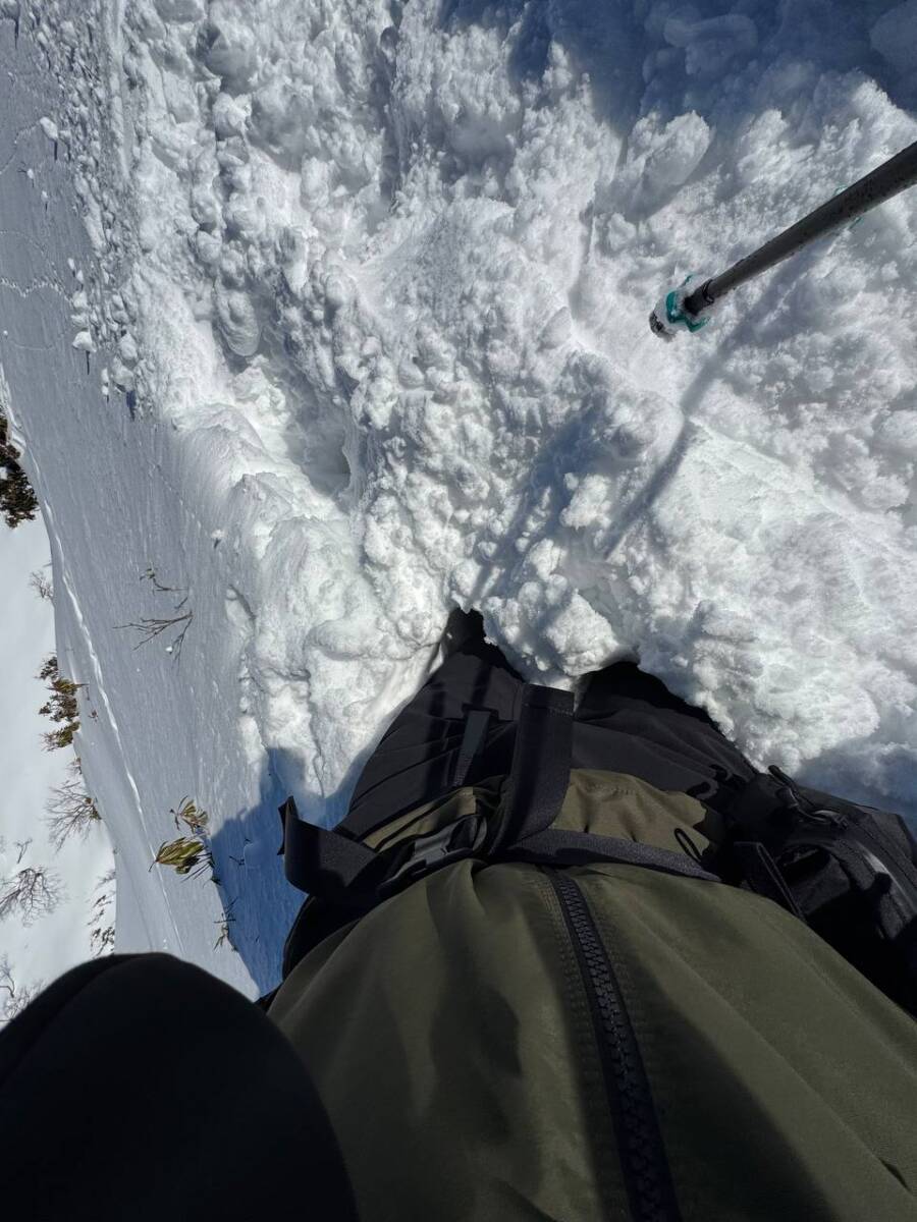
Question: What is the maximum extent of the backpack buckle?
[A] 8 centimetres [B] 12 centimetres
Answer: A

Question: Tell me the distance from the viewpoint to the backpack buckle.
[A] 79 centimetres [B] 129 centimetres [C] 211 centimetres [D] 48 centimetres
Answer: D

